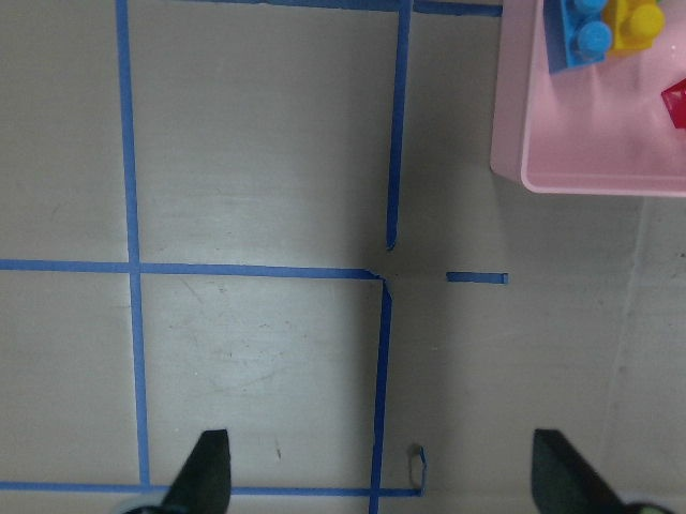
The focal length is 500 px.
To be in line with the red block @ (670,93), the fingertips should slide 28cm right.
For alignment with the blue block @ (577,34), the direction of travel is right.
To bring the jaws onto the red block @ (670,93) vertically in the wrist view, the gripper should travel 17cm up.
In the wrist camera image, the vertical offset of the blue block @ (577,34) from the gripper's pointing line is 21cm up.
